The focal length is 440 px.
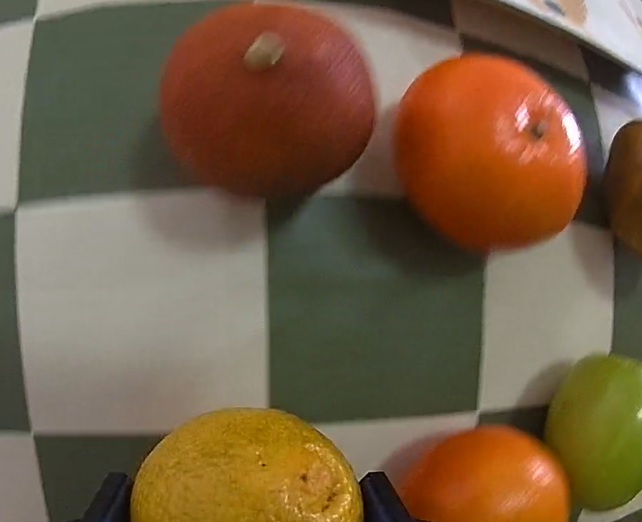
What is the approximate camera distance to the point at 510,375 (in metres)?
0.144

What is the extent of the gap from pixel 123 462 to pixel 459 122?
0.436 ft

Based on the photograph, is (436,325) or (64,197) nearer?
(64,197)

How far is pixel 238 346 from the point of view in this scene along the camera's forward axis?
0.400 feet

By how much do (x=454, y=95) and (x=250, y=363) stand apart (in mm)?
93

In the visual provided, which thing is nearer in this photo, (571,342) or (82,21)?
(82,21)

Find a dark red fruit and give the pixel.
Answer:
[266, 94]

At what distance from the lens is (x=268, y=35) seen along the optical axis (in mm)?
83

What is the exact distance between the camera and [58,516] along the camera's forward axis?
10.4 cm

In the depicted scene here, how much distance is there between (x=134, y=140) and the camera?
11.8cm

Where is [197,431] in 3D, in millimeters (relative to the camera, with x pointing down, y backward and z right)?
(39, -93, -28)

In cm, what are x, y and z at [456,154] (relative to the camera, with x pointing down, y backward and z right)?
(-2.7, -10.2, 3.3)

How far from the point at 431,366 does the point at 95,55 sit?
5.76 inches

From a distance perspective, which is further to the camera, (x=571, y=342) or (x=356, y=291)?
(x=571, y=342)

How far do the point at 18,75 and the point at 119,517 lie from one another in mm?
138

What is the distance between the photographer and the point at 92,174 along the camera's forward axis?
4.52 inches

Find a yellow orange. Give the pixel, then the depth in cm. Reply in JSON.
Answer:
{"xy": [247, 518], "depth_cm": 7.6}

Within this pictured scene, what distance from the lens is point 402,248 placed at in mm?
136

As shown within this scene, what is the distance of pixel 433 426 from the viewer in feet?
0.446
